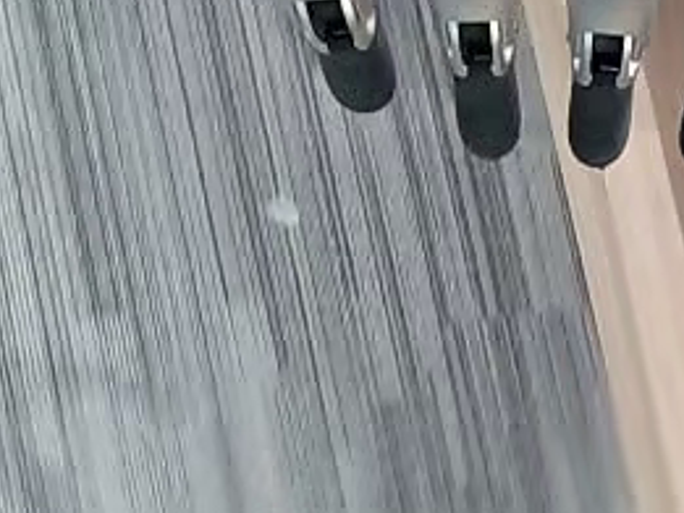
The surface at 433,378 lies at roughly 76.2 cm from the camera.
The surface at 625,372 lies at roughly 82.6 cm from the camera.
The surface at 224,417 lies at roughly 67.2 cm from the camera.
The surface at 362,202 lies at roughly 78.4 cm from the camera.
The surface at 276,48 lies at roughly 79.0 cm from the camera.
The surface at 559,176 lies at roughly 90.2 cm from the camera.
